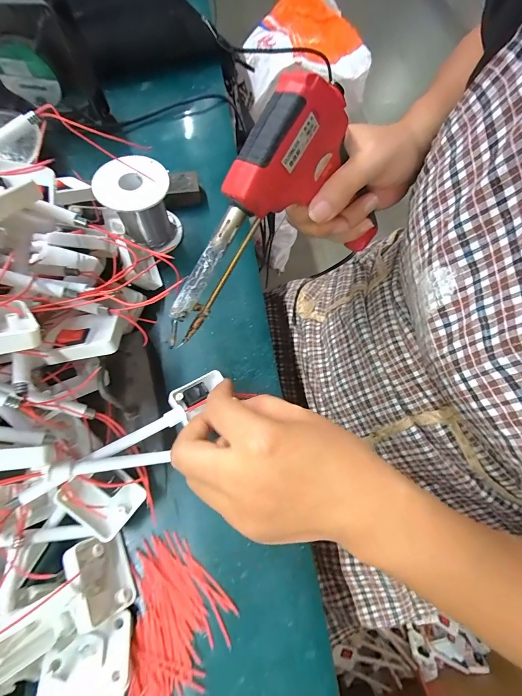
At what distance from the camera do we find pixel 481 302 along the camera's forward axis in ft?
0.586

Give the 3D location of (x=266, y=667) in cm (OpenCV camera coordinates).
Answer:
(0.4, 20.7, 20.5)

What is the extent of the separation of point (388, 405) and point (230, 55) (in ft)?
1.808

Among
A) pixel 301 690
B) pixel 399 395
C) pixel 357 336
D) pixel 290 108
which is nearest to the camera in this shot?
pixel 290 108

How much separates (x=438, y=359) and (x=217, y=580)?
0.212 metres

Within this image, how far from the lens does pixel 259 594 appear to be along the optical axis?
8.65 inches

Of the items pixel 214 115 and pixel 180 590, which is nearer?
pixel 180 590

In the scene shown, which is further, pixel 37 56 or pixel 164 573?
pixel 37 56

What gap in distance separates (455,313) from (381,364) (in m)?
0.100

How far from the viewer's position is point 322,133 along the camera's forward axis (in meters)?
0.199

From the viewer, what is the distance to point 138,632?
0.204 m

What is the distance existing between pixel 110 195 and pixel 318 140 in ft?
0.589

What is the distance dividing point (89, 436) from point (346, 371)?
23.3cm

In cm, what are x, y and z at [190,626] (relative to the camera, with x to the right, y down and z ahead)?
(-4.6, 18.4, 21.0)

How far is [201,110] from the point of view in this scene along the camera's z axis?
419 millimetres

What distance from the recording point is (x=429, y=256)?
20.3 cm

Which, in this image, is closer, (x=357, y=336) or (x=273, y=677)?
(x=273, y=677)

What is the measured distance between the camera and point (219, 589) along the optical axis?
21.9cm

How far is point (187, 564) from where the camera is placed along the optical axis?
223 millimetres

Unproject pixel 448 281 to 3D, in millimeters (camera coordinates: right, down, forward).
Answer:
(114, -41, 193)

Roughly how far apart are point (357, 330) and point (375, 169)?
0.461 ft

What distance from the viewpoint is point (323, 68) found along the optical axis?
712 millimetres

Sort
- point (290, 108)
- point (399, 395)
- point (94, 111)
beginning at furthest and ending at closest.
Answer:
point (94, 111), point (399, 395), point (290, 108)
